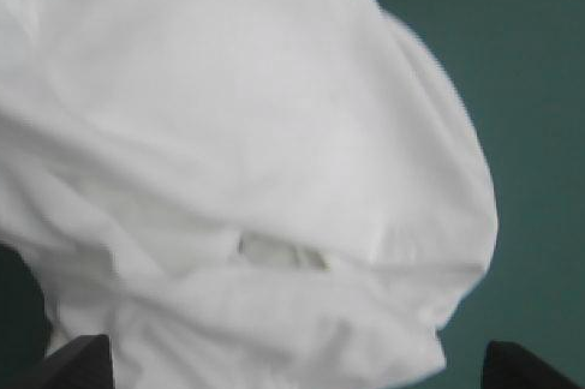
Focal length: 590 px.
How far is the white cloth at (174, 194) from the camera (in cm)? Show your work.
Real span ≈ 21.6 cm
Edge pixels: (46, 309), (380, 11)
Span in pixels = √((380 - 46)² + (309 - 11)²) = 448 px
Distance = focal length × real span / span in pixels = 590 × 21.6 / 448 = 28.4 cm
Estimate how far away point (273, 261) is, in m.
0.29
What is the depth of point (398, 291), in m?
0.30
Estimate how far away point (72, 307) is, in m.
0.27
